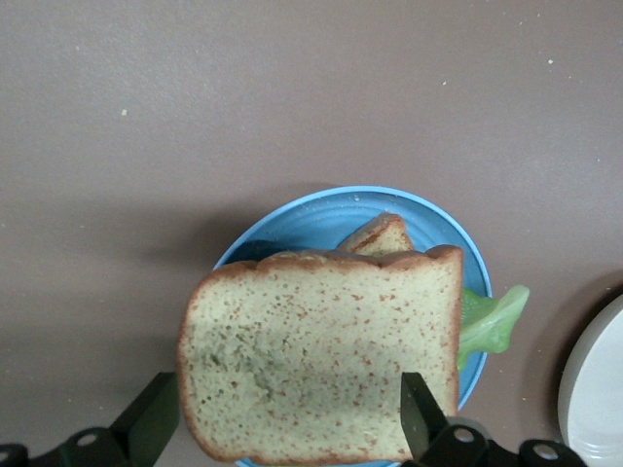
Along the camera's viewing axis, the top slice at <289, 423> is 18.9 centimetres out.
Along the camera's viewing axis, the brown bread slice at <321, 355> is 18.3 centimetres out.
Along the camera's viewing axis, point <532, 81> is 25.5 centimetres out.
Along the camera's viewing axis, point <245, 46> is 20.3 centimetres out.
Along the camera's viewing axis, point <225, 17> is 19.7 centimetres out.
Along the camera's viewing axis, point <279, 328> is 18.1 centimetres out.
